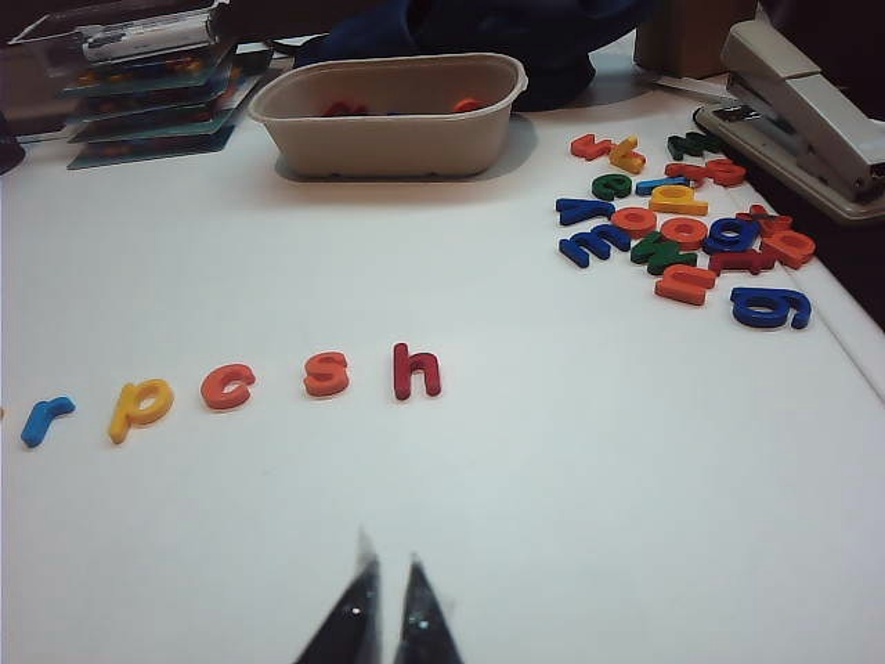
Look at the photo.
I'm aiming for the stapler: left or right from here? right
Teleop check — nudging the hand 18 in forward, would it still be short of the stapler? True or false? False.
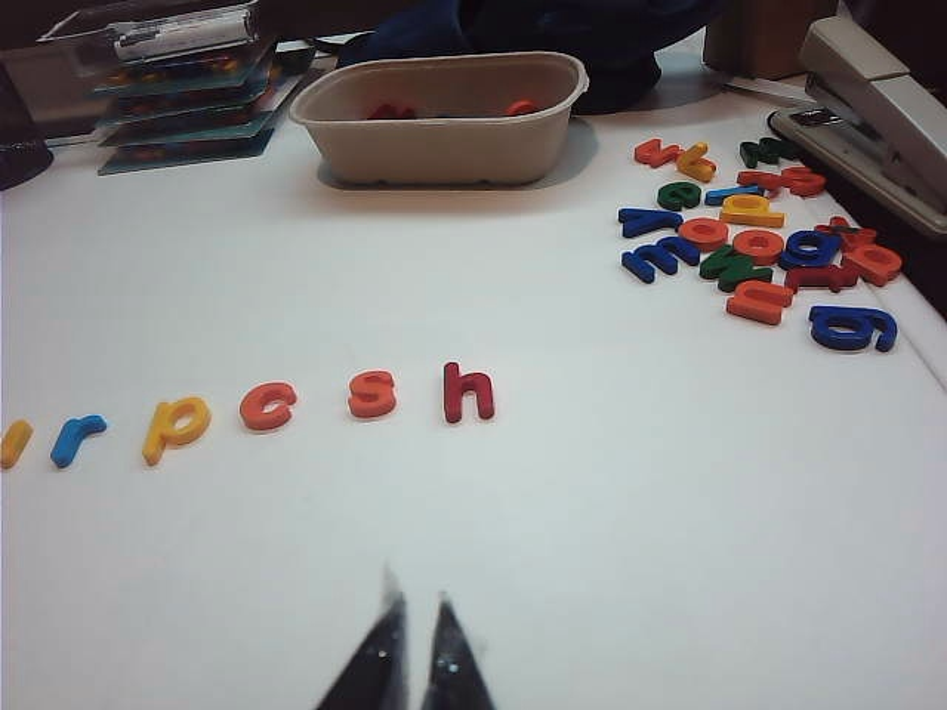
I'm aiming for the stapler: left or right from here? right
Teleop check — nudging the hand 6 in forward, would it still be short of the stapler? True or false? True.
